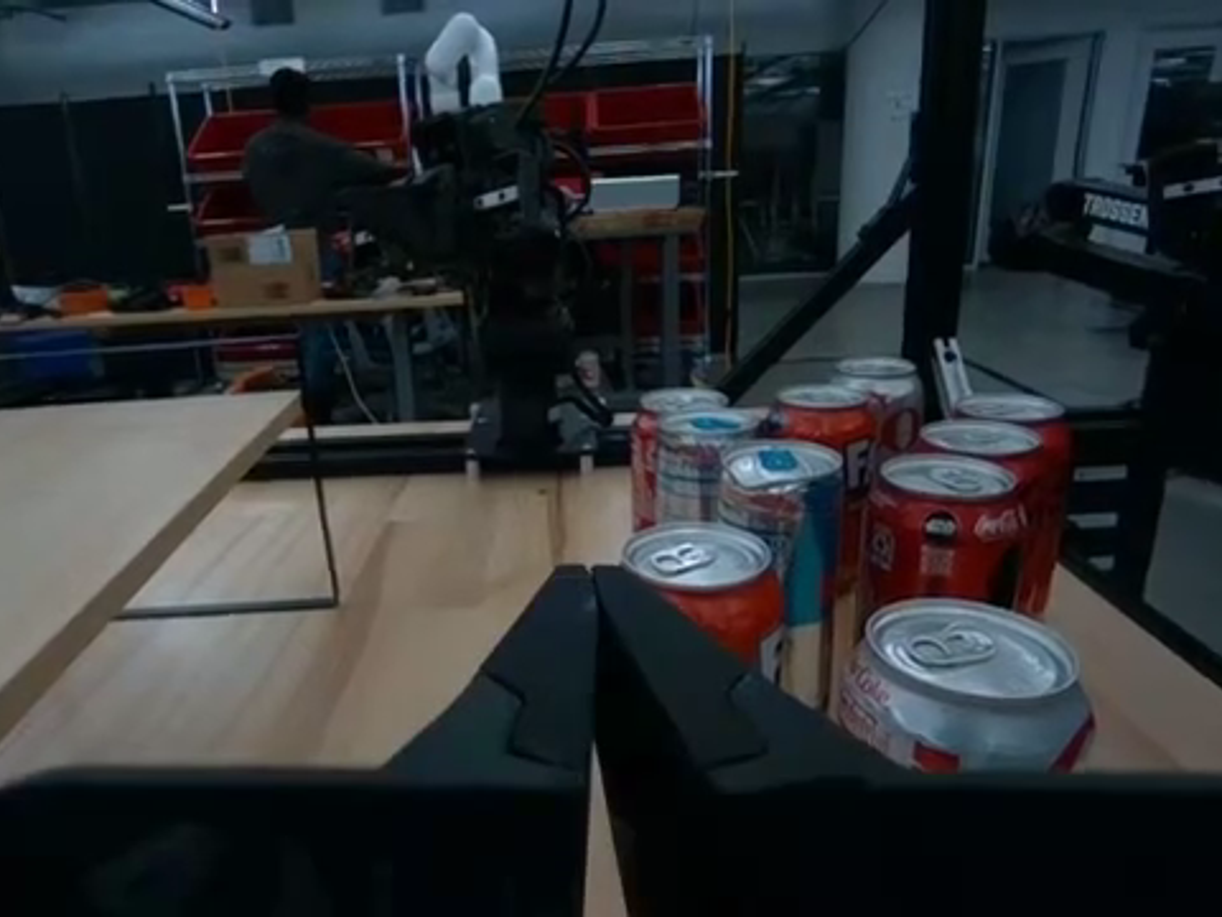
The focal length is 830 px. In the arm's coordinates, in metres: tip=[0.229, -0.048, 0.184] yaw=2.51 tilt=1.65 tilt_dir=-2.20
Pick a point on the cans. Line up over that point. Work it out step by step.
Cans: pixel (818, 551)
Going straight down, the gripper lands: below the image
Error right in the image ≈ 0.117 m
Error up in the image ≈ 0.237 m
Image right, in the arm's axes = (cos(yaw), sin(yaw)) = (cos(2.51), sin(2.51)) = (-0.807, 0.590)
Image up, in the arm's axes = (-sin(yaw), cos(yaw)) = (-0.590, -0.807)
Move = error right × image right + error up × image up = 0.117 × (-0.807, 0.590) + 0.237 × (-0.590, -0.807) = (-0.234, -0.122) m
Target = tip + move = (0.229, -0.048) + (-0.234, -0.122) = (-0.005, -0.170) m
Length of the move = √((-0.234)² + (-0.122)²) = 0.264 m
Lined up to begin with (within 0.02 m)? 0.264 ≥ 0.02, so no
